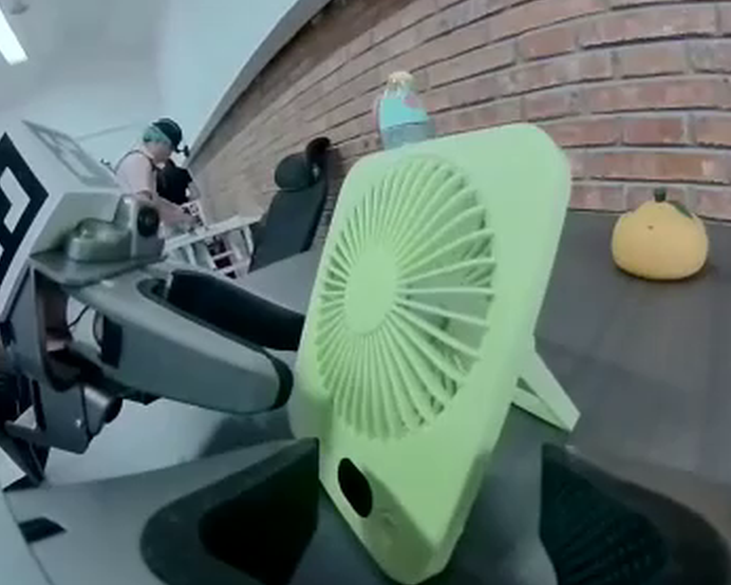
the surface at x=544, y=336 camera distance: 8.5 inches.
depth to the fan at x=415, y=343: 4.2 inches.
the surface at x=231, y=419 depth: 8.8 inches.
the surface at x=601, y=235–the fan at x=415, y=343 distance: 17.0 inches.
